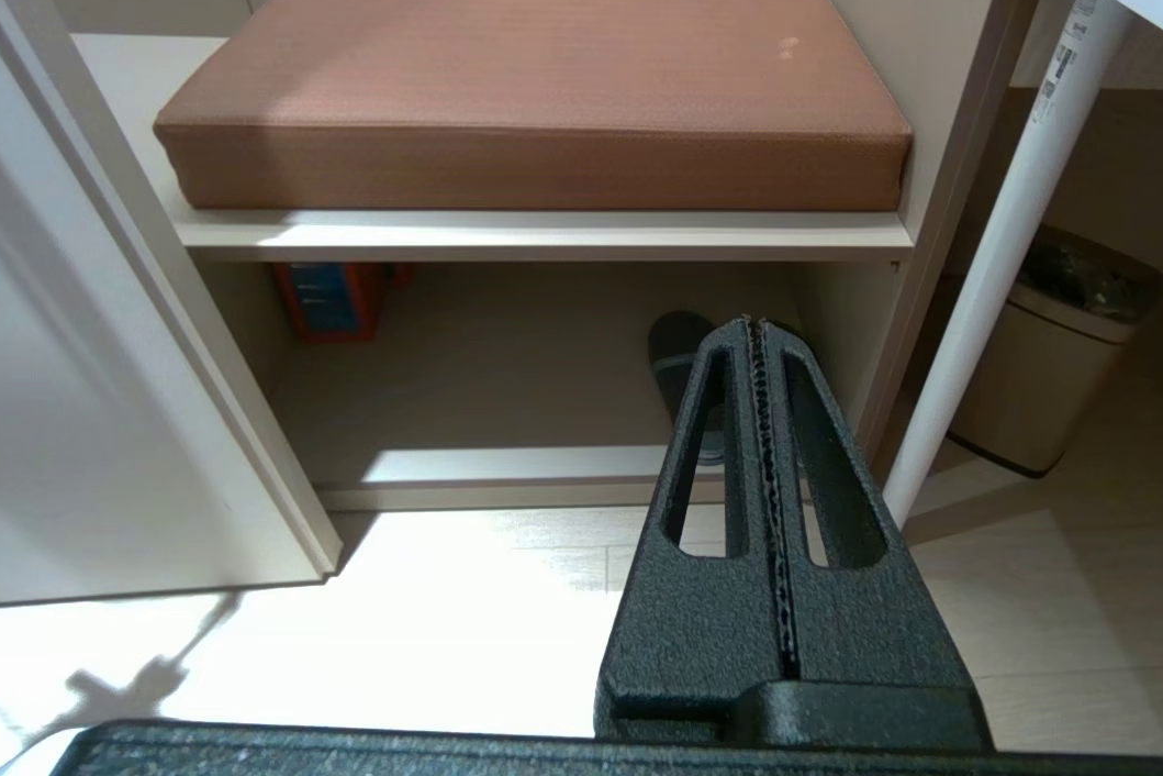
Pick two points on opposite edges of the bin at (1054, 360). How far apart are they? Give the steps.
Actual span: about 32.8 cm
Endpoints: (1006, 467), (1105, 247)
Apparent span = sqrt((1105 - 1006)^2 + (467 - 247)^2) = 241 px
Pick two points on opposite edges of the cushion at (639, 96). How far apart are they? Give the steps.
Actual span: about 66.7 cm
Endpoints: (175, 95), (891, 98)
Apparent span = sqrt((891 - 175)^2 + (98 - 95)^2) = 716 px
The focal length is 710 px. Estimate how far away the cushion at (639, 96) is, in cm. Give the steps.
Depth = focal length * actual span / apparent span = 710 * 66.7 / 716 = 66.1 cm
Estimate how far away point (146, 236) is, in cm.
53.7
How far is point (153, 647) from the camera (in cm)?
79.6
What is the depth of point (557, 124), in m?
0.635
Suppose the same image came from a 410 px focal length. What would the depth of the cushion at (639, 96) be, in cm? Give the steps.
Depth = focal length * actual span / apparent span = 410 * 66.7 / 716 = 38.2 cm
